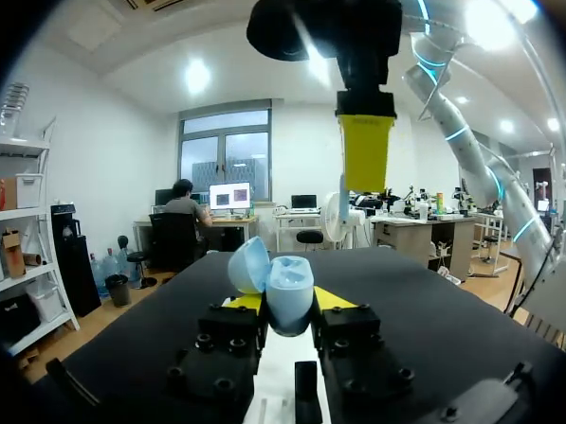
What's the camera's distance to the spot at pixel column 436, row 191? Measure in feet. Approx. 8.1 ft.
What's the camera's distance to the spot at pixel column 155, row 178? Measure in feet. Approx. 8.5 ft.
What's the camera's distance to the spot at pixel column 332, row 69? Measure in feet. Approx. 6.3 ft.
